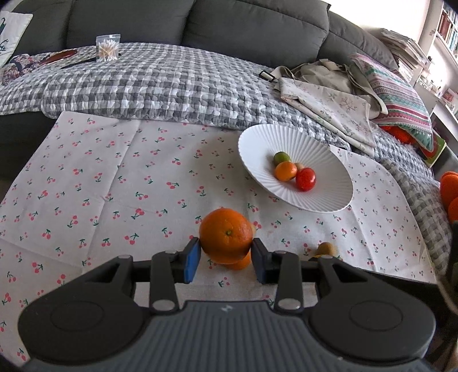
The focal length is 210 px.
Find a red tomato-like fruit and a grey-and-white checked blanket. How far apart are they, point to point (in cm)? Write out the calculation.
Red tomato-like fruit: pixel (306, 178), depth ≈ 32.5 cm
Grey-and-white checked blanket: pixel (161, 81), depth ≈ 38.4 cm
Difference in the image plane ≈ 33.4 cm
Depth difference = 38.4 − 32.5 = 5.9 cm
Straight-line distance = √(difference in the image plane² + depth difference²) = √(33.4² + 5.9²) = 33.9 cm
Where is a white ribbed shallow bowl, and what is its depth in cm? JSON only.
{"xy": [260, 142], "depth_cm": 37.5}
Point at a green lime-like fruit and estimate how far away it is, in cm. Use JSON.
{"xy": [280, 156], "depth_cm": 35.6}
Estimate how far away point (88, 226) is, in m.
0.22
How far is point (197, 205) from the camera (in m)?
0.28
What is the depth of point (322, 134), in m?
0.45
